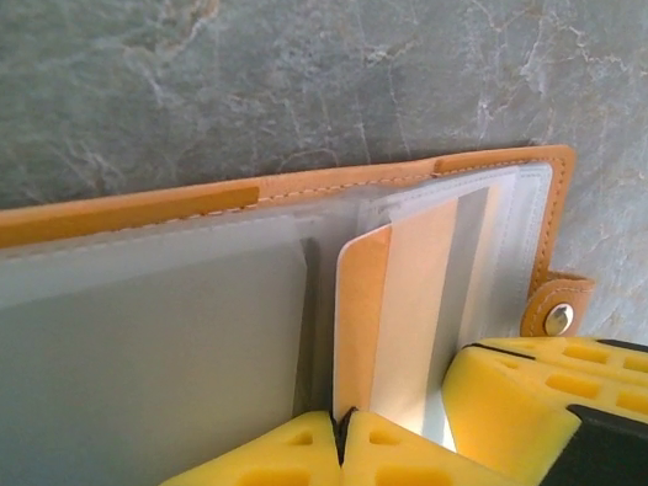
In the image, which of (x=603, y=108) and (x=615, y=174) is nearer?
(x=603, y=108)

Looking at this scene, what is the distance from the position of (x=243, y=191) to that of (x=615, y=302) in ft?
0.739

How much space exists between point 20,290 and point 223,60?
3.8cm

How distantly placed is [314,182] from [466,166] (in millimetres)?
44

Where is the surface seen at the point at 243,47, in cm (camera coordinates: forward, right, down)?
(6.7, -1.1, -2.7)

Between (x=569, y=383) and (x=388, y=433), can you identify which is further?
(x=569, y=383)

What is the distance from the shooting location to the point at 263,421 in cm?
8.6

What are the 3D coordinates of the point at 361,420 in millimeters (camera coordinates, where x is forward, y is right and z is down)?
(85, 7, 31)

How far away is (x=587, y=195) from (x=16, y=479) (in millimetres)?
172

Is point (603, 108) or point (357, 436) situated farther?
point (603, 108)

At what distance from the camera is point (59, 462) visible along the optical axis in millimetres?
63

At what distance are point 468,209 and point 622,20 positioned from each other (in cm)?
8.3

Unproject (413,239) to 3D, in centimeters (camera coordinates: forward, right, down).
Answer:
(9.7, 1.8, -0.1)

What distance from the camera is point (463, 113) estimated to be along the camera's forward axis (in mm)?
104

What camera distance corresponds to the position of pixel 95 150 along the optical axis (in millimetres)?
59

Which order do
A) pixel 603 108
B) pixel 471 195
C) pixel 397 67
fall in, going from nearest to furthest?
pixel 397 67
pixel 471 195
pixel 603 108

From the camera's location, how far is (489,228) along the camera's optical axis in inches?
4.67

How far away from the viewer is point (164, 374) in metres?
0.070

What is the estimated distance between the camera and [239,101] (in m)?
0.070

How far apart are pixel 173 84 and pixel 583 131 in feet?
0.425

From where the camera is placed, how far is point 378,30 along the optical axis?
0.082 m

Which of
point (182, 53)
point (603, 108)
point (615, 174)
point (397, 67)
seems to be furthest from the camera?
point (615, 174)

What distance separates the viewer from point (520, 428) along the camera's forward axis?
0.095 m
